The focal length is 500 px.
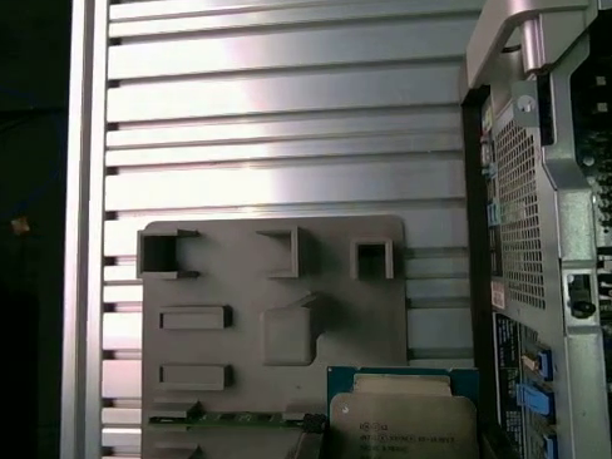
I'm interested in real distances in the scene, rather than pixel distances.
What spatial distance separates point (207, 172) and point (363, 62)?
16.2 cm

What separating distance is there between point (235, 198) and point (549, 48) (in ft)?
0.882

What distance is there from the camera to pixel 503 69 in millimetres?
305

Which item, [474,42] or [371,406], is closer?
[371,406]

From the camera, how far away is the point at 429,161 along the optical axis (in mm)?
397

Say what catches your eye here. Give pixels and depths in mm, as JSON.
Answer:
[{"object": "plate", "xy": [404, 442], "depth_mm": 136}]

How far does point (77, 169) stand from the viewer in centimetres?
44.1

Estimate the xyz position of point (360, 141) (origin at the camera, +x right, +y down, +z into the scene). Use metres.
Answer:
(0.045, -0.073, 0.408)

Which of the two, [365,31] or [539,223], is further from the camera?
[365,31]

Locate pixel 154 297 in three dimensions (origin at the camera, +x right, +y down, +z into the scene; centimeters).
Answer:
(-12.4, 5.6, 41.8)

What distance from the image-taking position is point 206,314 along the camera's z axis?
1.335 feet

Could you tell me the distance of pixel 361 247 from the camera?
37.3 centimetres

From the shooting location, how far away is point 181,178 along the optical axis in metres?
0.432

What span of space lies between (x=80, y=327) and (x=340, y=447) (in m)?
0.356

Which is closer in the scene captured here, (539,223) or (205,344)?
(539,223)

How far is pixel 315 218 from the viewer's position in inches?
15.97

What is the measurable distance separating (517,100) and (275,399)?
28.4 centimetres

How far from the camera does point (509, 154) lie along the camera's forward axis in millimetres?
301
